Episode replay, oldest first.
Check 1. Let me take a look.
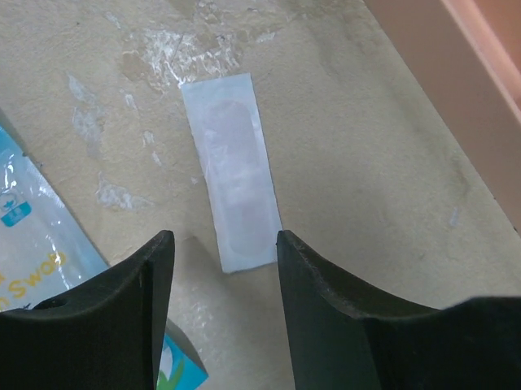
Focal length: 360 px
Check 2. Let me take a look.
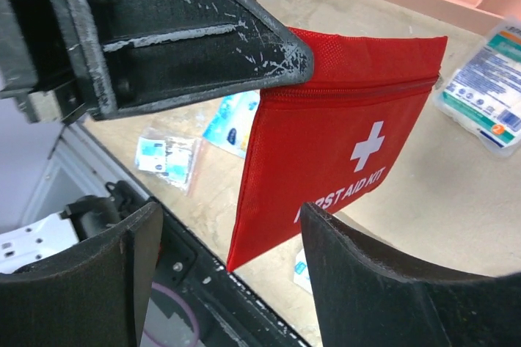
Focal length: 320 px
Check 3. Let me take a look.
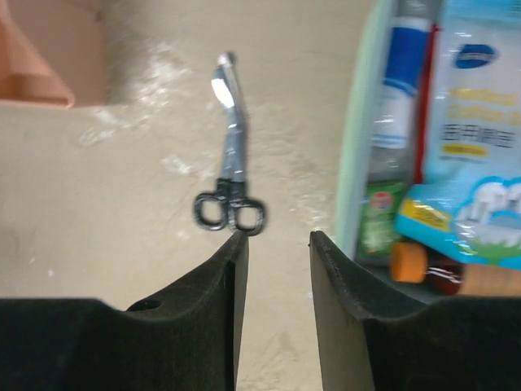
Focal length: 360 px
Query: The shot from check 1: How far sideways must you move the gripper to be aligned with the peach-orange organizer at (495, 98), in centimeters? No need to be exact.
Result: right by 9 cm
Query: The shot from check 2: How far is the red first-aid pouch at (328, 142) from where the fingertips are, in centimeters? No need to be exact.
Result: 7 cm
